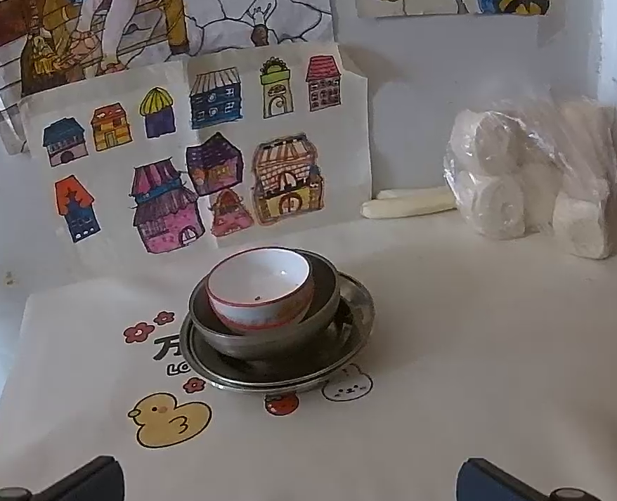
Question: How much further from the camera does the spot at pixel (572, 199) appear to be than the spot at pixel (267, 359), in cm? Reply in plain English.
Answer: It's 9.5 centimetres farther away.

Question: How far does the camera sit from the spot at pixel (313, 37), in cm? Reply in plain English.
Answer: It's 51.6 centimetres away.

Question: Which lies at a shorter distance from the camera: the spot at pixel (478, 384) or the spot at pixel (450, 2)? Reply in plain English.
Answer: The spot at pixel (478, 384) is nearer.

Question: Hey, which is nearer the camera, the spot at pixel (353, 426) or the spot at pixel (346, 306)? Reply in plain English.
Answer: The spot at pixel (353, 426), by the look of it.

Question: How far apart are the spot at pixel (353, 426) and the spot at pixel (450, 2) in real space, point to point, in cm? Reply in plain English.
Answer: The distance is about 45.6 centimetres.

